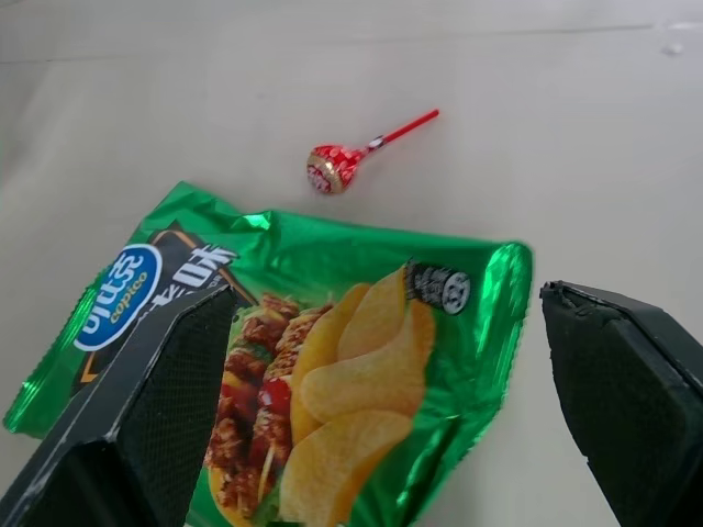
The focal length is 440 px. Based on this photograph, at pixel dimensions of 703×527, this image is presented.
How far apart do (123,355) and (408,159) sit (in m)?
0.181

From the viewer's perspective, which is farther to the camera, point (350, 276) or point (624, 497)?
point (350, 276)

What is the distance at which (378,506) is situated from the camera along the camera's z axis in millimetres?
133

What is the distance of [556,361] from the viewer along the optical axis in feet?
0.303

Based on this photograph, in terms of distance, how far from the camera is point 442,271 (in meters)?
0.154

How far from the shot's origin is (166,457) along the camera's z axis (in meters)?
0.065

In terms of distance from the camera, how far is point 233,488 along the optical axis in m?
0.147

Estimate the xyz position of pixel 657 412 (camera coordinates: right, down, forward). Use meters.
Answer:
(0.045, 0.022, 0.062)

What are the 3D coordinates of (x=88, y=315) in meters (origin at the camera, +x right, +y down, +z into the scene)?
(-0.117, 0.024, 0.196)

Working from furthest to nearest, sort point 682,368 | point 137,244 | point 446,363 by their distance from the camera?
point 137,244 → point 446,363 → point 682,368

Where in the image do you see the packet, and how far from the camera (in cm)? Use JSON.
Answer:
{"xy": [319, 363], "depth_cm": 15.6}

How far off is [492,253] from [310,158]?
0.113 metres

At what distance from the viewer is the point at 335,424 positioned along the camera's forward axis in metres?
0.144

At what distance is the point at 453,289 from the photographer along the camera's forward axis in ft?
0.490

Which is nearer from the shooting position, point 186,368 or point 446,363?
point 186,368

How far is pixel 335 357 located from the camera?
155 millimetres

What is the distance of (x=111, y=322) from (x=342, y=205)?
0.390 feet
